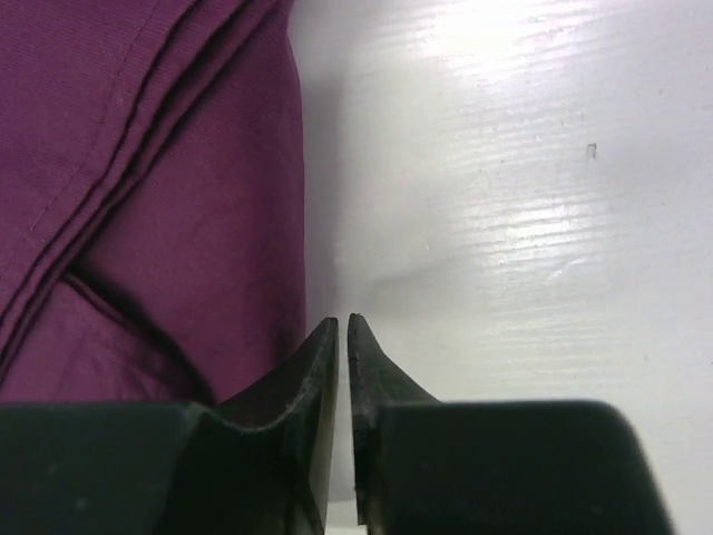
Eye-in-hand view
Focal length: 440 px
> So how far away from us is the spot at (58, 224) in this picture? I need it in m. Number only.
0.143
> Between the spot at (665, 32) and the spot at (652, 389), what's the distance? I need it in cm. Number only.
12.9
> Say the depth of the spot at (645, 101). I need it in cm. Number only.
13.9
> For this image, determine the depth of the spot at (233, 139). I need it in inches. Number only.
5.2
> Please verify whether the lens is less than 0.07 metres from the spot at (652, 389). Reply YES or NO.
NO
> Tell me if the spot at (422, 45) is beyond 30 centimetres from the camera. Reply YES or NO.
NO
